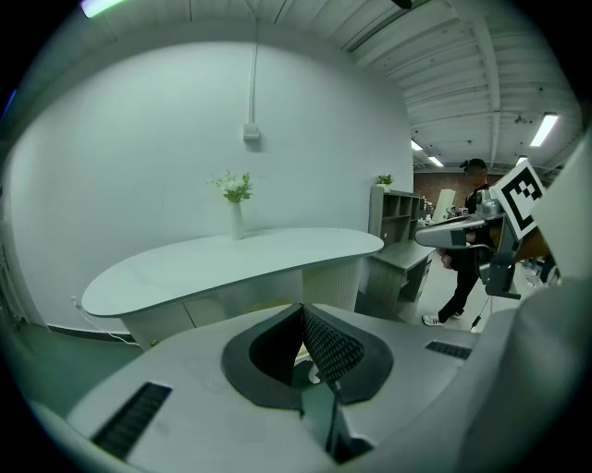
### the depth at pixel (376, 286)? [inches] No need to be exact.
47 in

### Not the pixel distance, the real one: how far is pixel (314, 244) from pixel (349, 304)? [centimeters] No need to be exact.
33 cm

